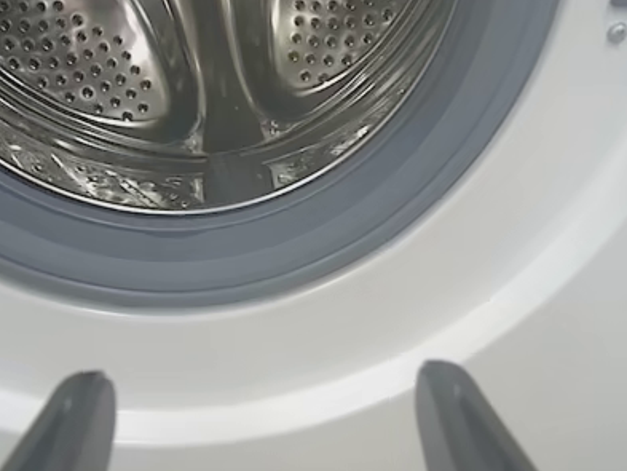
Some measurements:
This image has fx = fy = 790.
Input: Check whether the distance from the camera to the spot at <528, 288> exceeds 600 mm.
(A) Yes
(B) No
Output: (B) No
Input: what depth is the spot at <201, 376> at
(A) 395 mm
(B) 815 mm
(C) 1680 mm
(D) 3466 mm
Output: (A) 395 mm
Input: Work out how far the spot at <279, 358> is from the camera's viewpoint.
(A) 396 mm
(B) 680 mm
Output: (A) 396 mm
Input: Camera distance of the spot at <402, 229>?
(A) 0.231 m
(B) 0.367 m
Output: (B) 0.367 m
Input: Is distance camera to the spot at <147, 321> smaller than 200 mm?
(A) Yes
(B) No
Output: (B) No
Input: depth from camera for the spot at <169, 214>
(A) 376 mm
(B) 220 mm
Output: (A) 376 mm
